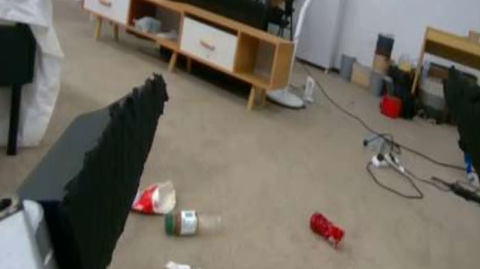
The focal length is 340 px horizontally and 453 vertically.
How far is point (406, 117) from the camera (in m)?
3.624
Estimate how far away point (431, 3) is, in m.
4.862
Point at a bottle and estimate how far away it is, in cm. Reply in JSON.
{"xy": [185, 223], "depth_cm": 102.8}
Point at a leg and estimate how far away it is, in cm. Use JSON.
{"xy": [15, 100], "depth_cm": 112.1}
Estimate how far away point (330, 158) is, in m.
1.980
